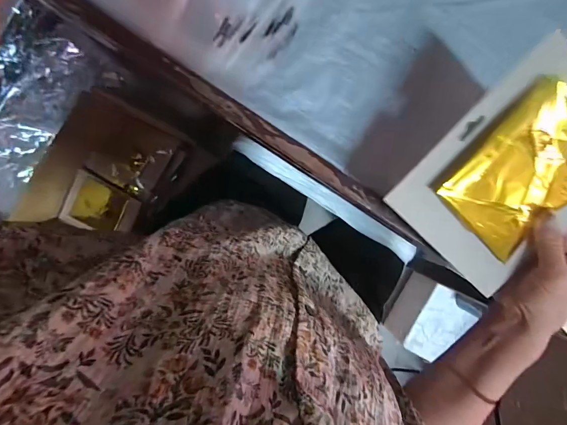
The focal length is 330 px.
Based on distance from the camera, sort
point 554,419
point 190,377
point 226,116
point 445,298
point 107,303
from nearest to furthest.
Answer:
point 190,377 → point 107,303 → point 226,116 → point 554,419 → point 445,298

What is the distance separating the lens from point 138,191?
905 mm

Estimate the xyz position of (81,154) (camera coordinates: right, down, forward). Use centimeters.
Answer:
(-50.1, -14.5, 87.1)

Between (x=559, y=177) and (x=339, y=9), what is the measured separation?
29.7cm

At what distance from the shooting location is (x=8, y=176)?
995mm

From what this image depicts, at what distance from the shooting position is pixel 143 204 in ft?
2.955

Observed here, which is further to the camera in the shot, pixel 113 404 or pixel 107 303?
pixel 107 303

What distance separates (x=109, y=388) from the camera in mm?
178

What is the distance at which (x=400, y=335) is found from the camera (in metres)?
1.056

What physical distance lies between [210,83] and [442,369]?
422 mm

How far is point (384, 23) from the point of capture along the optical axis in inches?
15.17

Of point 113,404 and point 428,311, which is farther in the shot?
point 428,311

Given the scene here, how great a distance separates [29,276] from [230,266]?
5.73 inches

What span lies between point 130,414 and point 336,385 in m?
0.146

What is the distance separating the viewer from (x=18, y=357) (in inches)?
6.50

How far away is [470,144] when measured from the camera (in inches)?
11.00

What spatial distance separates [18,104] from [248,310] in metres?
1.059

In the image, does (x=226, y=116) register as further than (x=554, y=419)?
No

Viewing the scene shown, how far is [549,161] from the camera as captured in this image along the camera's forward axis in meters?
0.278

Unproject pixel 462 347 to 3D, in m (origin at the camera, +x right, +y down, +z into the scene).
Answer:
(0.210, 0.157, 0.368)

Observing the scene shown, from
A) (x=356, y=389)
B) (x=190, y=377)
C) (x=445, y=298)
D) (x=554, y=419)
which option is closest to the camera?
(x=190, y=377)

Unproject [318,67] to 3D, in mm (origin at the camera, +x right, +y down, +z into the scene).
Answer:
(43, -172, 388)

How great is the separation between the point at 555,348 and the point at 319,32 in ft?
2.977
